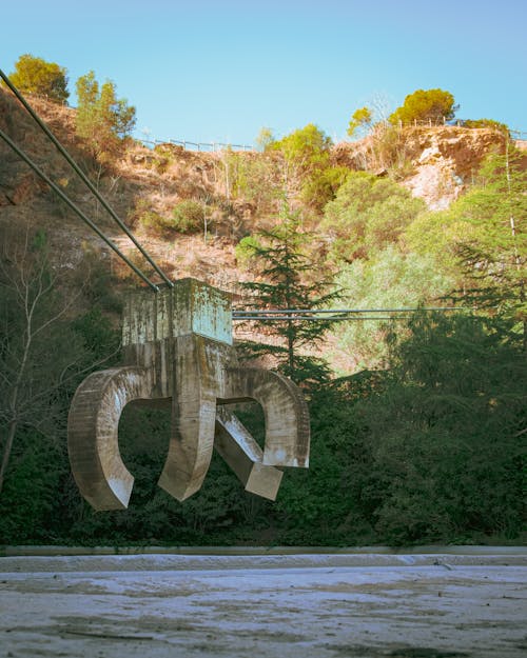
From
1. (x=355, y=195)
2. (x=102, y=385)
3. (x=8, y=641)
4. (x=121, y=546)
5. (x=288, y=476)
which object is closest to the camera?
(x=8, y=641)

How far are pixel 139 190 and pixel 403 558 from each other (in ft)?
140

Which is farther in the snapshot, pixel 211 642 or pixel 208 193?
pixel 208 193

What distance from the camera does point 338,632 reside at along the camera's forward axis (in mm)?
3920

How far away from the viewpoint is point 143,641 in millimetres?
3498

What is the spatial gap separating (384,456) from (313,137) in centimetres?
4289

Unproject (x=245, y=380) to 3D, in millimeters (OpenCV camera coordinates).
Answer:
(-159, 447, 6785)

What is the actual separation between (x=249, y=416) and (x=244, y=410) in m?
0.99

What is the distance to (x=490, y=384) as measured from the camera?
19766 mm

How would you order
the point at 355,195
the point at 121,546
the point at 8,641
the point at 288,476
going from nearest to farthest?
1. the point at 8,641
2. the point at 121,546
3. the point at 288,476
4. the point at 355,195

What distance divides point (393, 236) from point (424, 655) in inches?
1646

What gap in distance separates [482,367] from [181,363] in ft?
48.0

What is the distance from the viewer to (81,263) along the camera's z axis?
39.4 m

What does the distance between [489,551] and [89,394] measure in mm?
11659

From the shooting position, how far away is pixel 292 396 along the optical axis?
262 inches

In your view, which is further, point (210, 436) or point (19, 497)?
point (19, 497)

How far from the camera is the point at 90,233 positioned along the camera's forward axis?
43750mm

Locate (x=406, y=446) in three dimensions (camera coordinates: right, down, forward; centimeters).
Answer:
(359, 297, 1973)

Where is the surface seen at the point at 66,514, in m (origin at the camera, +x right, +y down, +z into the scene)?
(-5.61, 5.29, 22.39)

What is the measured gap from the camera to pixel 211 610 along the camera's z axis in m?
5.00

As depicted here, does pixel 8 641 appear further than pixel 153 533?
No

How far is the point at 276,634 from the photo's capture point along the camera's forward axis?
3834 millimetres

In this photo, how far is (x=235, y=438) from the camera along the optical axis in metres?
7.01
